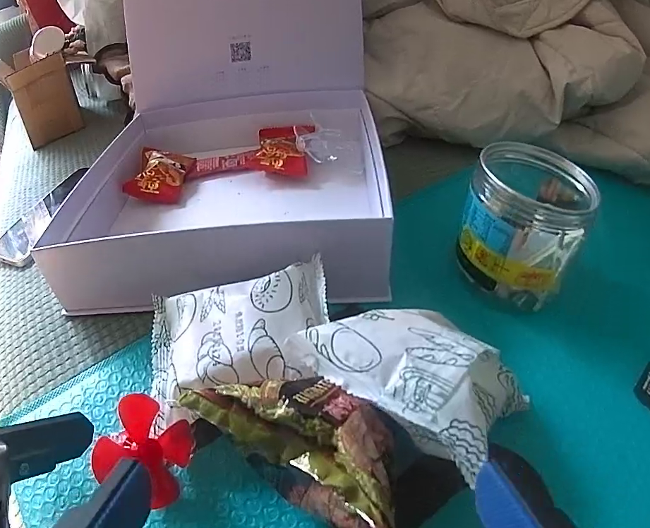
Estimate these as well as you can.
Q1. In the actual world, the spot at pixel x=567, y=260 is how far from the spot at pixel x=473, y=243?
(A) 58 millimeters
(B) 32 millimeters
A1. (A) 58 millimeters

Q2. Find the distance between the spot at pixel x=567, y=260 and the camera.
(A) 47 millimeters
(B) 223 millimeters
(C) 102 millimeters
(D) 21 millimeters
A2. (B) 223 millimeters

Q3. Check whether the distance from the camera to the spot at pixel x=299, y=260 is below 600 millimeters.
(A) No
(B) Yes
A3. (B) Yes

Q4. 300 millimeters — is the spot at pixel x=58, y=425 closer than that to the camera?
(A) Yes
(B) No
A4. (A) Yes

